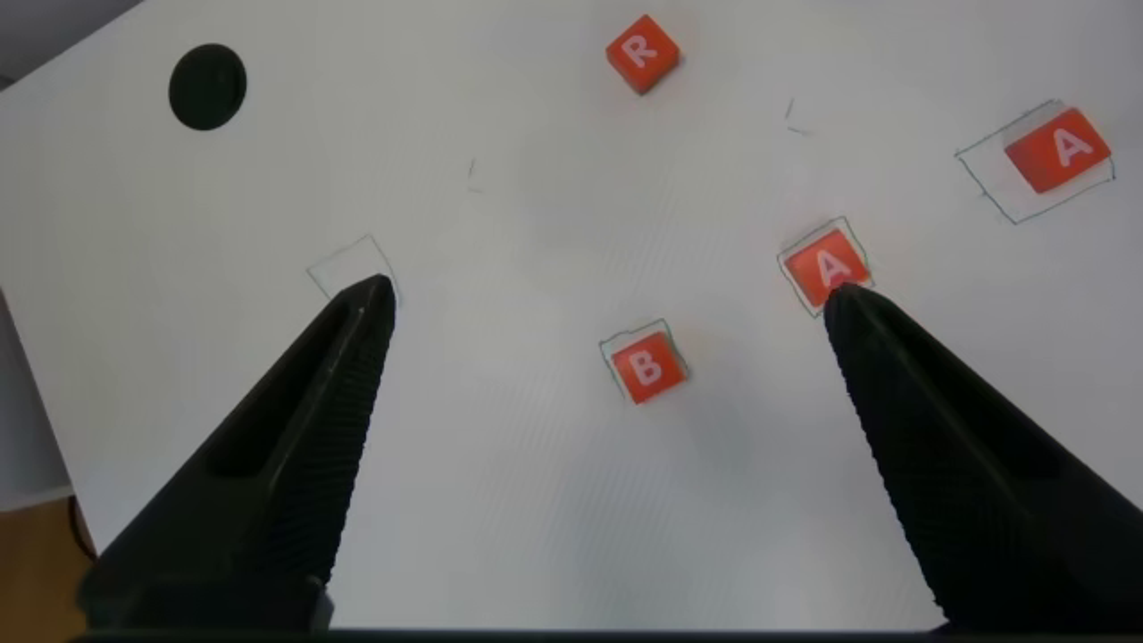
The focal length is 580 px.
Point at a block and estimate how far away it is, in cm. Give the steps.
Location: (645, 50)
Opposite edges: (623, 32), (663, 76)
Span in the image = √((663 - 623)² + (76 - 32)²) = 59 px
Physical span ≈ 3.3 cm
Distance = focal length · physical span / span in the image = 580 · 3.3 / 59 = 32.4 cm
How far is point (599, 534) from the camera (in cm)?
32.3
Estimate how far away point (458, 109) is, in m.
0.351
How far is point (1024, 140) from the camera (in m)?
0.295
